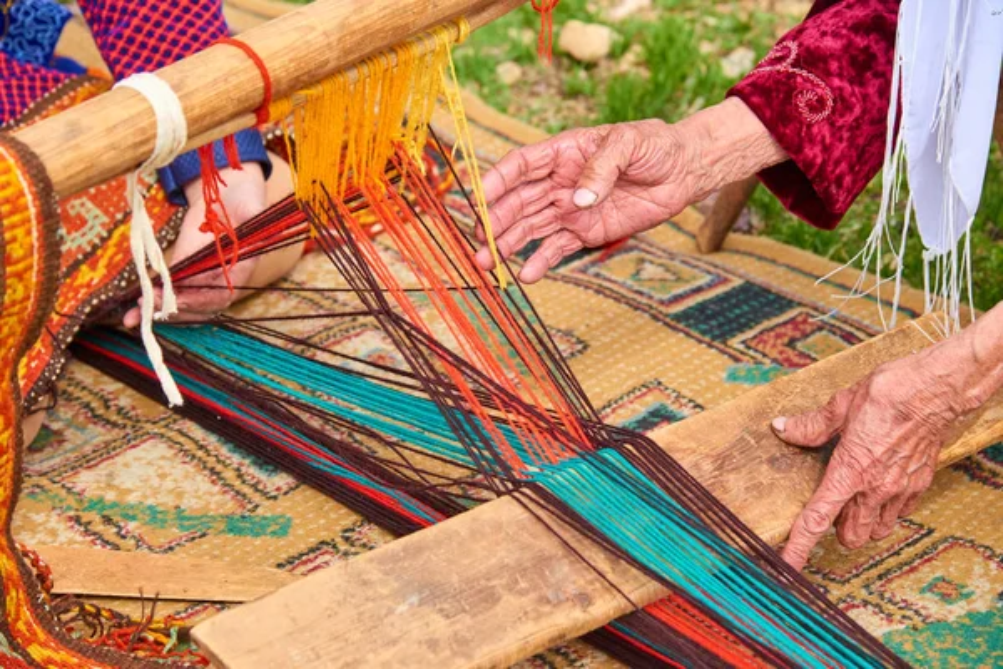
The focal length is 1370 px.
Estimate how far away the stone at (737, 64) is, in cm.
397.3
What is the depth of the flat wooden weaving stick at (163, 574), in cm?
190.7
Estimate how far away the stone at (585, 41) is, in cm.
400.0
